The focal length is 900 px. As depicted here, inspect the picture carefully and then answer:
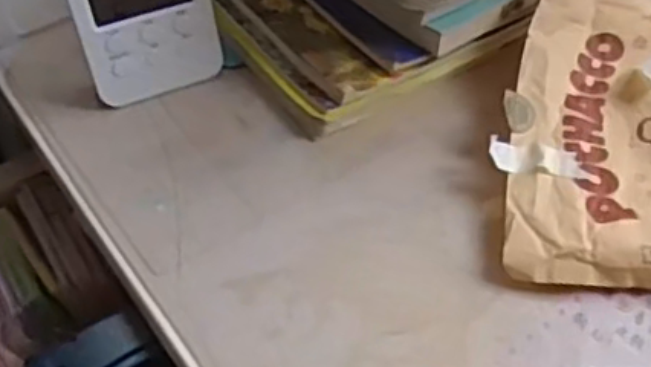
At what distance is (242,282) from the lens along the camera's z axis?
16.98 inches

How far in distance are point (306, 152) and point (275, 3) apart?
0.11 m

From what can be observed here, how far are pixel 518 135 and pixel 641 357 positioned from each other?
128 millimetres

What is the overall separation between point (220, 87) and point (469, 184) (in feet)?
0.53

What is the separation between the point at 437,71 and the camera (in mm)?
497

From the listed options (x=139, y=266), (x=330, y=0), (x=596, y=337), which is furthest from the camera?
(x=330, y=0)

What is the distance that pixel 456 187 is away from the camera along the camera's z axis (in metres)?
0.46

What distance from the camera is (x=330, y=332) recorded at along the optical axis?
408 millimetres

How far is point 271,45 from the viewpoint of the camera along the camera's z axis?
526mm

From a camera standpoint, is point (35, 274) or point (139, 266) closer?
point (139, 266)

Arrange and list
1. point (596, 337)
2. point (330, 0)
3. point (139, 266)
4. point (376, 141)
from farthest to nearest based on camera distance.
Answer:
point (330, 0) → point (376, 141) → point (139, 266) → point (596, 337)

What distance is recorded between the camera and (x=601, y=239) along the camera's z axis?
1.344 ft

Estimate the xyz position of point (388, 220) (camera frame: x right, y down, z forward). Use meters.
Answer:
(0.032, 0.019, 0.449)

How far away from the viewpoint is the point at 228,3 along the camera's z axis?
21.67 inches

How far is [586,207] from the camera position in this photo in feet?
1.39

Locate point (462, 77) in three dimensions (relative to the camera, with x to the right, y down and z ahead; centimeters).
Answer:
(7.8, -6.1, 50.5)

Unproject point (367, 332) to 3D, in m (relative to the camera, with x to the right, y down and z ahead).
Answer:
(0.019, 0.067, 0.406)

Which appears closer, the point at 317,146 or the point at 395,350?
the point at 395,350

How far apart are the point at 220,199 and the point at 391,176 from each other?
89 mm

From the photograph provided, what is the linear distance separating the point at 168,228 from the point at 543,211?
184 mm

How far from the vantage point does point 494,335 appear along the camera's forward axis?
0.40 meters

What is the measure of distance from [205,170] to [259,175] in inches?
1.15
